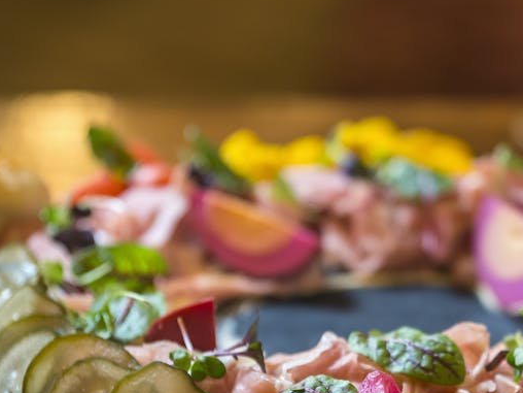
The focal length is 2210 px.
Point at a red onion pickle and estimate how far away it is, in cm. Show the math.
Location: (250, 235)
Endpoints: (189, 209), (309, 261)
Apparent size = √((309 - 189)² + (261 - 209)²) = 131 px
True size ≈ 4.0 cm
Depth = focal length · true size / apparent size = 2210 · 4.0 / 131 = 67.5 cm
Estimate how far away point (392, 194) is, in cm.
69.8
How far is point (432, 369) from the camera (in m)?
0.561
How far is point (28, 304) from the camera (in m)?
0.602
